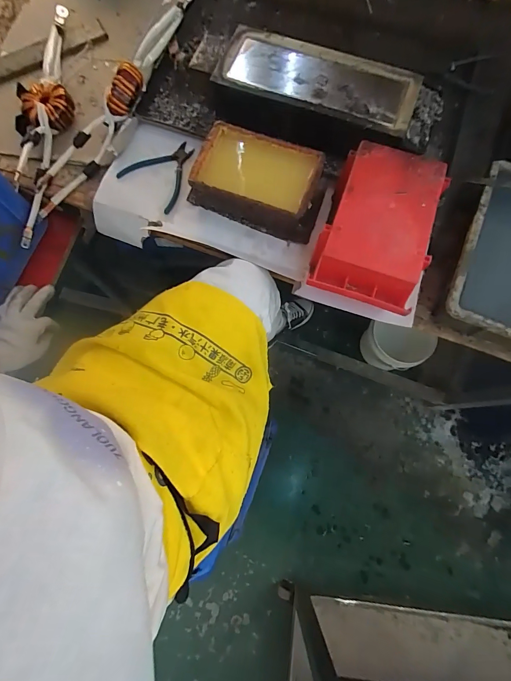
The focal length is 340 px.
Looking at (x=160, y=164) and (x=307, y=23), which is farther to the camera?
(x=307, y=23)

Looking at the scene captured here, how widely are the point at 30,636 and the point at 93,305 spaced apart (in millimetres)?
1145

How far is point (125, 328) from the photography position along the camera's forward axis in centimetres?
51.5

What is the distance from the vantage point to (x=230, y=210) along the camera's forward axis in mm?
605

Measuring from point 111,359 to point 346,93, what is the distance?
23.74 inches

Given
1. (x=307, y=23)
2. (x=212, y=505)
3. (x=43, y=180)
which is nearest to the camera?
(x=212, y=505)

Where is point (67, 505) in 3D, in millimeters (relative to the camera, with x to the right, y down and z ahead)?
(-119, 104, 212)

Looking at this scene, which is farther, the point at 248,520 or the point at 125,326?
the point at 248,520

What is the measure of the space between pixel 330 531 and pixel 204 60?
1.411m

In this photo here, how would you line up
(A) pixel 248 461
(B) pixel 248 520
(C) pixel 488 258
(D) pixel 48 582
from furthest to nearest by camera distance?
(B) pixel 248 520 → (C) pixel 488 258 → (A) pixel 248 461 → (D) pixel 48 582

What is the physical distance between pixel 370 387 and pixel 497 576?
82.3 centimetres

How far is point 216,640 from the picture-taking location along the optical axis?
3.819 ft

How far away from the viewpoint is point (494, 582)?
4.118 feet

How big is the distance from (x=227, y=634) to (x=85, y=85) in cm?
165.3

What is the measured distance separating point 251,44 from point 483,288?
0.605m

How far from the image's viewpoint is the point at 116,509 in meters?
0.241

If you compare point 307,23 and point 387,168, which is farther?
point 307,23

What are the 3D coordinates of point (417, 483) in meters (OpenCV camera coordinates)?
(0.601, 0.531, 1.263)

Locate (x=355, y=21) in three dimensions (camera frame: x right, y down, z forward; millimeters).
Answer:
(225, -721, 768)

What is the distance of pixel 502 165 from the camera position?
0.574m

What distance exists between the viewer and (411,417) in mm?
1333

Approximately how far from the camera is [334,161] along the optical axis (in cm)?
65.4

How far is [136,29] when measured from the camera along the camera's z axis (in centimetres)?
78.5
